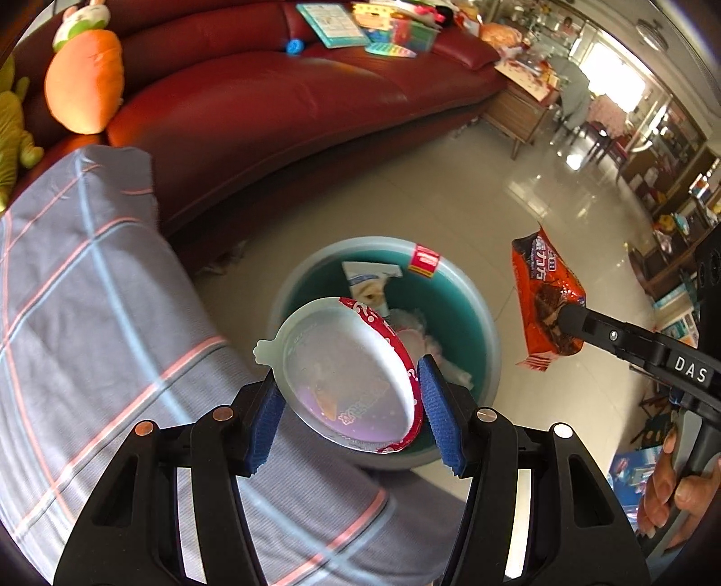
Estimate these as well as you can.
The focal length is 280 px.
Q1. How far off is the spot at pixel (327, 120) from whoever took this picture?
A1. 49.4 cm

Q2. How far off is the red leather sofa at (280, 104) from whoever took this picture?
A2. 43.0 cm

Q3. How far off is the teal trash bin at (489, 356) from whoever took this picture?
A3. 25.9 cm

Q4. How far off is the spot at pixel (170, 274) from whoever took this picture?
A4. 18.6 cm

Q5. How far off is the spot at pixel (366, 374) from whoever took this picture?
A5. 10.5 cm

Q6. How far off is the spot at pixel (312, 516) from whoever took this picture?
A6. 12.1 cm

